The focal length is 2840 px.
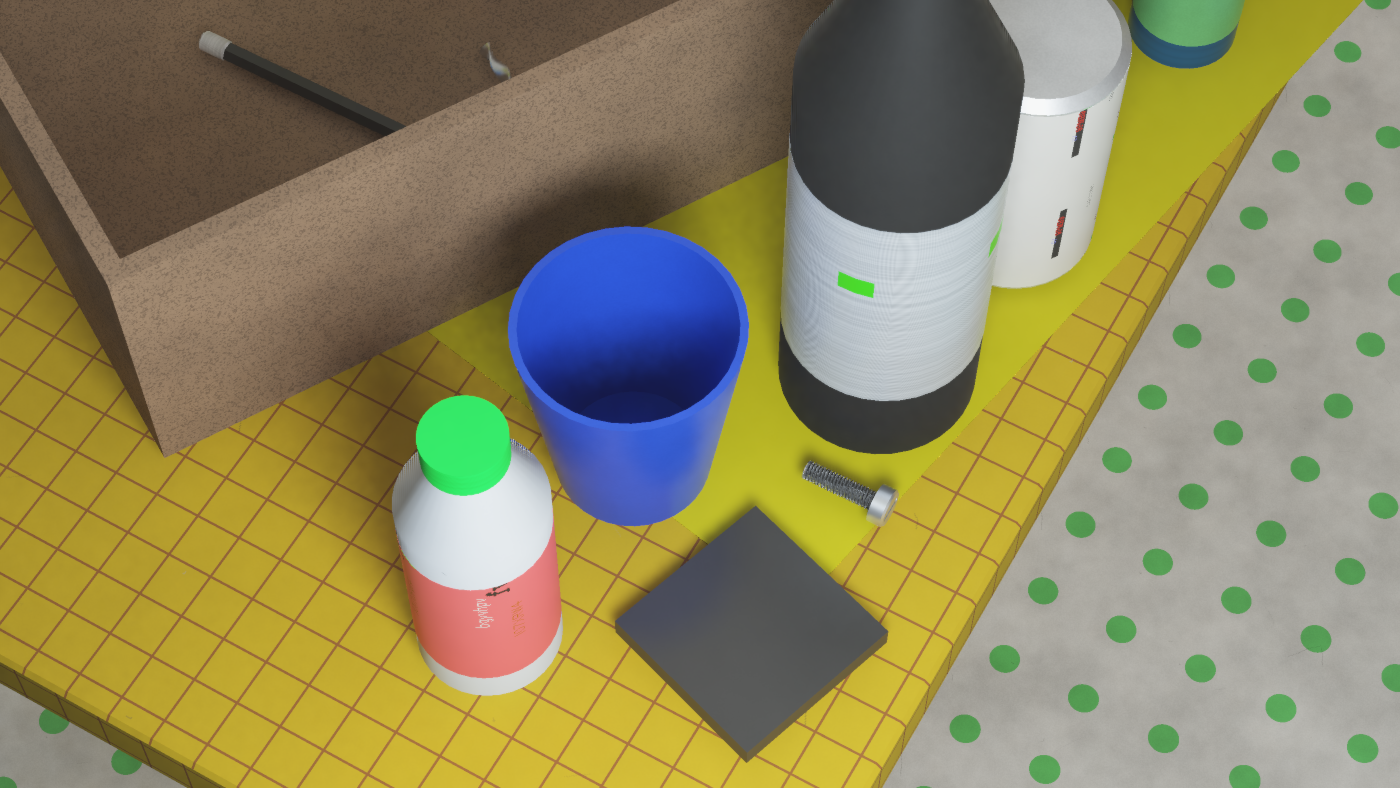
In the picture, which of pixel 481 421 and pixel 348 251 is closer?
pixel 481 421

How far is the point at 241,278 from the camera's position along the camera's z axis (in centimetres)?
100.4

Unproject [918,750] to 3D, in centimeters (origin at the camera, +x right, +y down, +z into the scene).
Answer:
(13.8, 22.5, 179.2)

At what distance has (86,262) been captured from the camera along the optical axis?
39.22 inches

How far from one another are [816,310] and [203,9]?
0.326 metres

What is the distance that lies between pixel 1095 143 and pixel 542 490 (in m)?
0.249

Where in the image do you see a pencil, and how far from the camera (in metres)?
(297, 84), 1.144 metres

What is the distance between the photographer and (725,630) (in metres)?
1.023

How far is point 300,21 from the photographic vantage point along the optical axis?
117.0cm

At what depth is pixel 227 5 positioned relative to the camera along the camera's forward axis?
1.175 meters

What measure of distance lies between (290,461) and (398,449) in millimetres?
41

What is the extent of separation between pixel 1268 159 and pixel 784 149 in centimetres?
96.6

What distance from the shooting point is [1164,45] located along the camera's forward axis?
1.154 meters

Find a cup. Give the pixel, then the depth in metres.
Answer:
(629, 364), 1.067 metres

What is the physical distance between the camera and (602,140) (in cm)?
105.9

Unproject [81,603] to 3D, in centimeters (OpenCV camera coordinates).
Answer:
(-22.7, 7.7, 103.9)

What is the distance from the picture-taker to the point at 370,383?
1086 millimetres

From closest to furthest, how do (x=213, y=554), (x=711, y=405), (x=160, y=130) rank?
(x=711, y=405)
(x=213, y=554)
(x=160, y=130)

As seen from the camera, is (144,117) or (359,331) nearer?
(359,331)
